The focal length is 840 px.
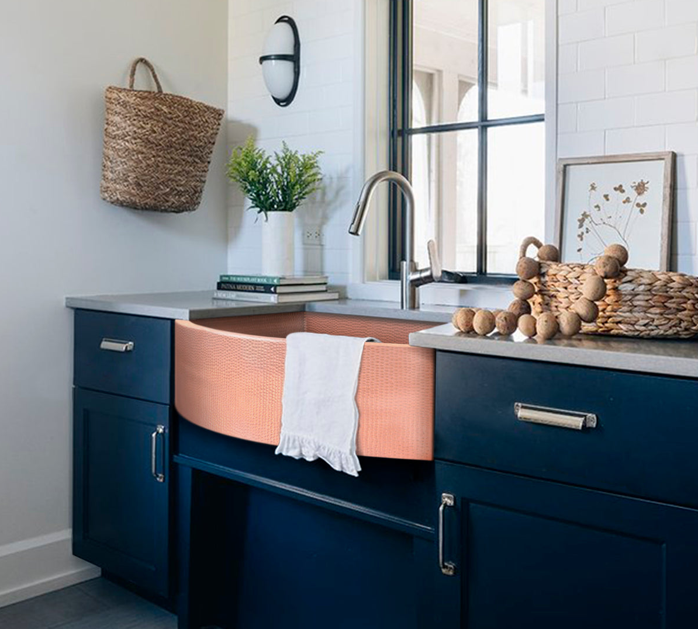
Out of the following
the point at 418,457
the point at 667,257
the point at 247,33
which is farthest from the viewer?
the point at 247,33

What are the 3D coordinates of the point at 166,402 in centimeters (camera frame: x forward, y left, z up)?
(241, 52, -25)

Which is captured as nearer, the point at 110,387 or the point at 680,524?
the point at 680,524

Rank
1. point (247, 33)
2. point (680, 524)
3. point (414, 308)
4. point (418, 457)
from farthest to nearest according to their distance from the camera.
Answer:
point (247, 33), point (414, 308), point (418, 457), point (680, 524)

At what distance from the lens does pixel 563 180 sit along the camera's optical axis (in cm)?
223

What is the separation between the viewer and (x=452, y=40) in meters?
2.77

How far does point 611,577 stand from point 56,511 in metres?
1.98

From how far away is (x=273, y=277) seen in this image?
2.69 metres

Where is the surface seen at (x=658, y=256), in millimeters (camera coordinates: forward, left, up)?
(2054, -770, 144)

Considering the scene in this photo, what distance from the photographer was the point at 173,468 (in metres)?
2.42

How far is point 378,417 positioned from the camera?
177 cm

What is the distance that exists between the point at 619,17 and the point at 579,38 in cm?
11

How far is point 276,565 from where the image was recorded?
2.25m

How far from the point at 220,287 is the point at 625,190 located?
4.47ft

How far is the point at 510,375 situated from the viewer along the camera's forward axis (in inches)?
62.2

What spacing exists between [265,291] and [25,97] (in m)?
0.97

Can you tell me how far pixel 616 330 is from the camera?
5.36ft

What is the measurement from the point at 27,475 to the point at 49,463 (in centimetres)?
8

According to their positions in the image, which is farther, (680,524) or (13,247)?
(13,247)

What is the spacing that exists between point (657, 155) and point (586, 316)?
66 cm

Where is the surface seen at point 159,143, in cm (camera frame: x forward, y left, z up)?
(277, 62, 56)

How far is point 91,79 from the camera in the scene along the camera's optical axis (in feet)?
9.34
